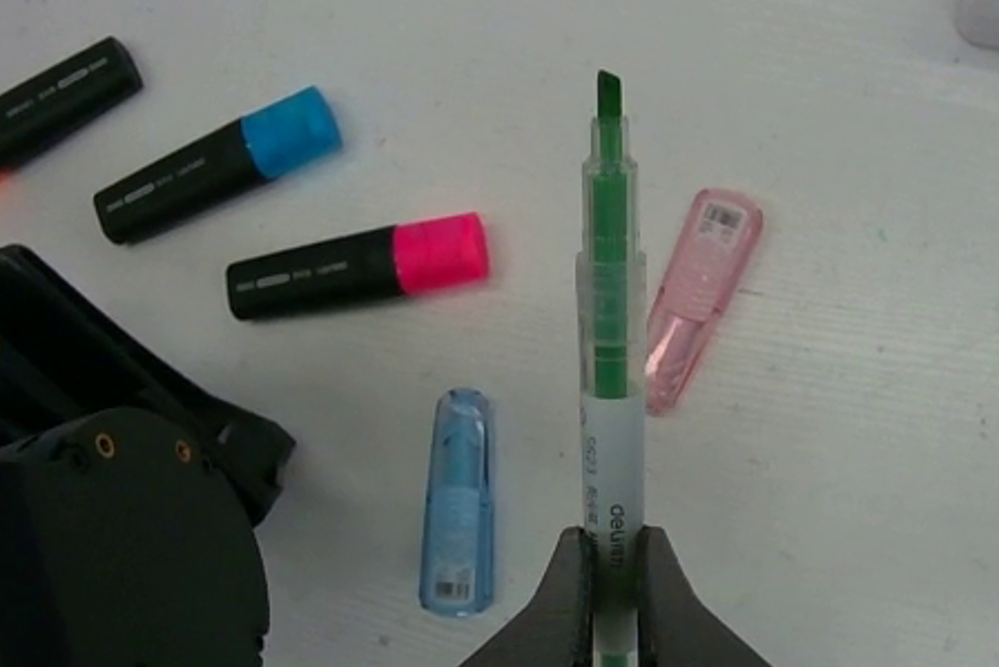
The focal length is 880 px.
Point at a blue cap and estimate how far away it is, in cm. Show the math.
Position in the image: (295, 130)
Edge pixels: (250, 151), (332, 114)
Size in the image = √((332 - 250)² + (151 - 114)²) = 90 px
Real size ≈ 3.5 cm
Distance from the camera = focal length · real size / size in the image = 880 · 3.5 / 90 = 34.2 cm
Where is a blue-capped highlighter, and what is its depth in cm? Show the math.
Position in the image: (460, 554)
Edge pixels: (454, 615), (470, 390)
Size in the image = √((470 - 454)² + (615 - 390)²) = 226 px
Real size ≈ 8.4 cm
Distance from the camera = focal length · real size / size in the image = 880 · 8.4 / 226 = 32.7 cm
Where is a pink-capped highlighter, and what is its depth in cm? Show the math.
Position in the image: (723, 228)
Edge pixels: (661, 288), (722, 315)
Size in the image = √((722 - 661)² + (315 - 288)²) = 67 px
Real size ≈ 2.4 cm
Distance from the camera = focal length · real size / size in the image = 880 · 2.4 / 67 = 31.5 cm
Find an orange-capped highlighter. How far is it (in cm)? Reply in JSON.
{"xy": [14, 128], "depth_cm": 35.7}
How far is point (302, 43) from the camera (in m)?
0.36
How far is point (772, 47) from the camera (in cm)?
33.2
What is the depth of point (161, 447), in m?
0.15
